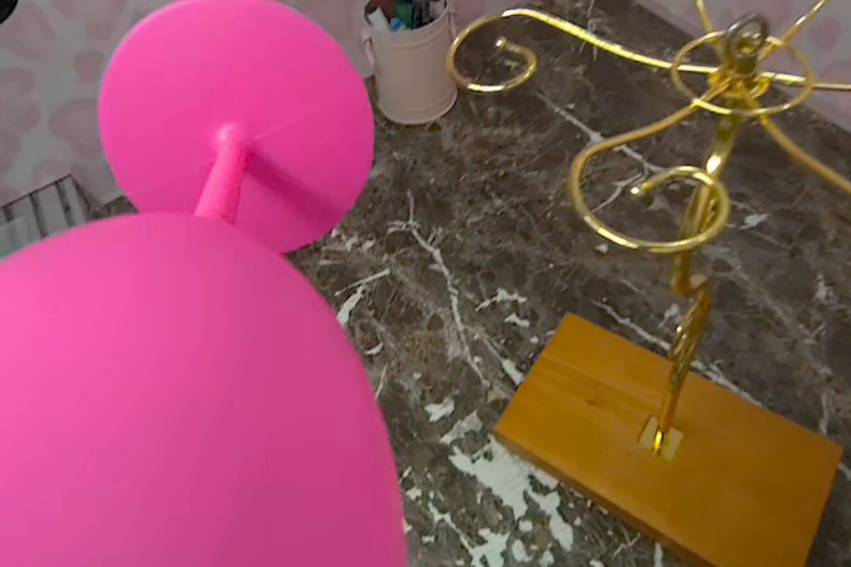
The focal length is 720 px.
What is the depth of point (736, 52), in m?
0.31
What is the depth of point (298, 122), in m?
0.19
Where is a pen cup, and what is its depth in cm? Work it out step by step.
Position in the image: (409, 56)
Opposite edges: (408, 31), (424, 123)
Span in pixels = √((424 − 408)² + (123 − 31)²) = 93 px
Actual span ≈ 10.5 cm
Distance = focal length × actual span ÷ span in pixels = 720 × 10.5 ÷ 93 = 81.3 cm
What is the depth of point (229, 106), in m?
0.18
